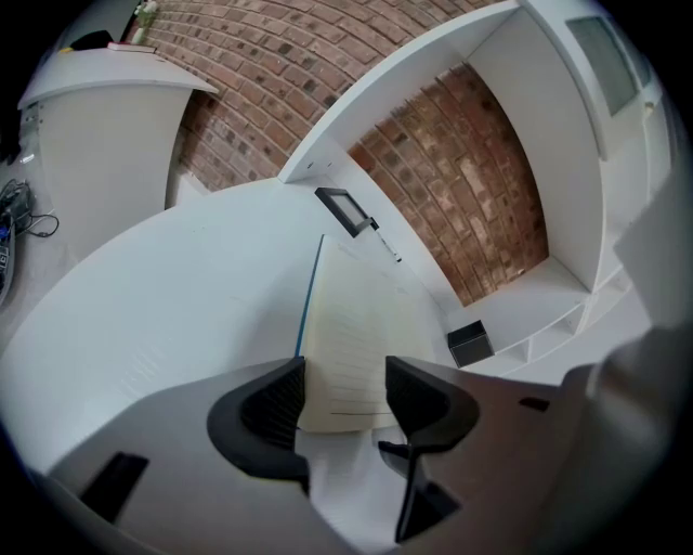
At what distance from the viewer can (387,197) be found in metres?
0.408

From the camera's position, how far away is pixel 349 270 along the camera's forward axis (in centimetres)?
21.5

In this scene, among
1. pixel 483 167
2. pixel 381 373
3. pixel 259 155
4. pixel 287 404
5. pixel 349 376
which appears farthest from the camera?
pixel 259 155

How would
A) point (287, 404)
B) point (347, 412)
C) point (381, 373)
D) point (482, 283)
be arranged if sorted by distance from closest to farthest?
point (287, 404) → point (347, 412) → point (381, 373) → point (482, 283)

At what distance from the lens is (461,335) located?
1.423ft

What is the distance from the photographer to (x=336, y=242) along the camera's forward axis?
0.766 feet

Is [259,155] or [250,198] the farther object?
[259,155]

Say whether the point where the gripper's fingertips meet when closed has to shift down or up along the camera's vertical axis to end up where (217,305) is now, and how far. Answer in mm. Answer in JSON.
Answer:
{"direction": "up", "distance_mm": 37}

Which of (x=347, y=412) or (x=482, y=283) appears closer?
(x=347, y=412)

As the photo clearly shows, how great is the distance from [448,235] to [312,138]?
523 mm

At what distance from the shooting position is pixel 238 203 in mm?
137

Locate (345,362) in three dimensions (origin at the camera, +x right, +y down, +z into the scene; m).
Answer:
(0.000, 0.074, 0.133)

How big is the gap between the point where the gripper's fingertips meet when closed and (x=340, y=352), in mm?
34

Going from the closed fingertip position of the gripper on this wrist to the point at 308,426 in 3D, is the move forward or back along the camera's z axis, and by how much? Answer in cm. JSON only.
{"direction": "back", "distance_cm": 2.8}

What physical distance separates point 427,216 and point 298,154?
44.5 cm

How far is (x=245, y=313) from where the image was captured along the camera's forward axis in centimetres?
9.8

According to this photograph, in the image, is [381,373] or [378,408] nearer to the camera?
[378,408]

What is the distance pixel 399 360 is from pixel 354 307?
98 millimetres

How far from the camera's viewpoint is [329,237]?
0.229 meters

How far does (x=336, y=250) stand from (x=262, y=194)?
0.117 m

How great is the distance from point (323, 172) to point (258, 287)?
1.159 ft

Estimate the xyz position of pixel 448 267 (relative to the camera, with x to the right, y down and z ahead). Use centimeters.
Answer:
(40.0, -4.3, 57.7)

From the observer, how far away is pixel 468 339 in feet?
1.297

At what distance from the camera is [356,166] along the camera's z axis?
1.212 feet

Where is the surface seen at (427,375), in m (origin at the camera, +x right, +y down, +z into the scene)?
(0.037, 0.044, 0.064)

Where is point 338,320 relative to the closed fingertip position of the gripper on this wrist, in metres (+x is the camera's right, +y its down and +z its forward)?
(-0.015, -0.013, 0.044)

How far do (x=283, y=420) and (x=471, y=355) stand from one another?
1.778 feet
